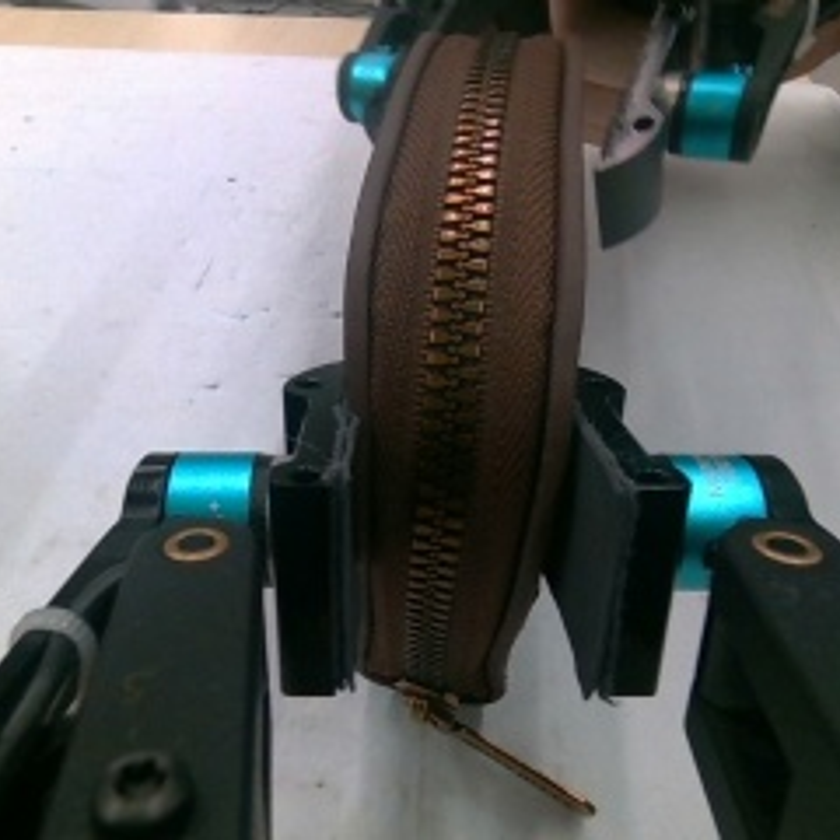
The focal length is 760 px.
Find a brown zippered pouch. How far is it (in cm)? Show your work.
Position in the image: (467, 229)
Endpoints: (348, 369), (575, 369)
Size in the image = 575 - 348 = 227 px
Actual size ≈ 2.6 cm
Distance = focal length × actual size / size in the image = 760 × 2.6 / 227 = 8.7 cm
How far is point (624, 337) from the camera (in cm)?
20.7
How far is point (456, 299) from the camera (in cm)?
8.5
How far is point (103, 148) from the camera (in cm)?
28.6
